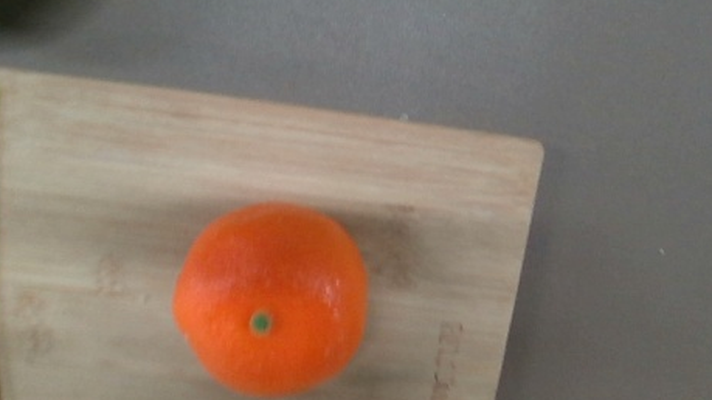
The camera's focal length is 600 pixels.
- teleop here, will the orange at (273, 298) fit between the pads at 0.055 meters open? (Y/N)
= N
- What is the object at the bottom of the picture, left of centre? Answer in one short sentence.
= It is an orange citrus fruit, such as a mandarin.
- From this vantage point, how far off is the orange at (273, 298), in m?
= 0.206
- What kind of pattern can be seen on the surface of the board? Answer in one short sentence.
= The board has a streaky wood-grain pattern.
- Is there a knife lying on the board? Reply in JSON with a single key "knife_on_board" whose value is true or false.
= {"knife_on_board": false}
